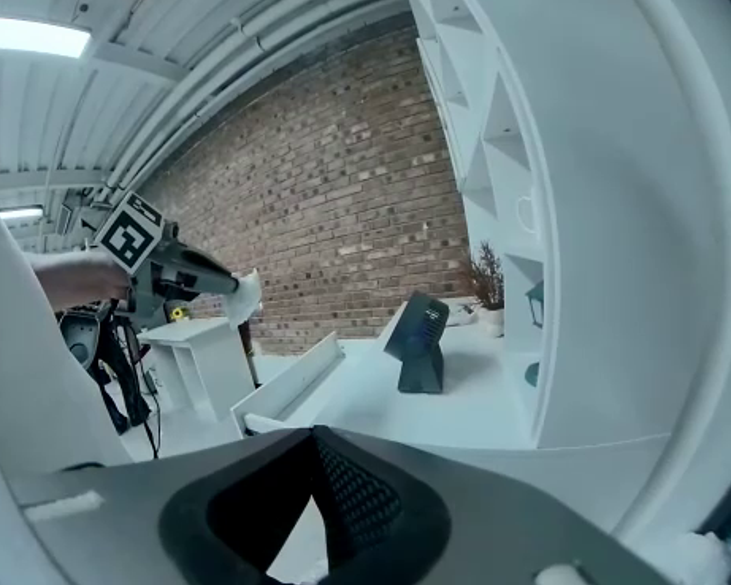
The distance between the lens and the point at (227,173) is 1.64 metres.
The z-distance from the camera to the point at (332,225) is 1.49 metres.
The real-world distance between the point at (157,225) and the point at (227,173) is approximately 1.88 metres.
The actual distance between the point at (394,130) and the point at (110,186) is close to 3.02 metres.
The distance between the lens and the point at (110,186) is 1.68 metres.
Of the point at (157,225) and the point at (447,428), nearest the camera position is the point at (157,225).
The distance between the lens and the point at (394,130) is 1.26 metres.
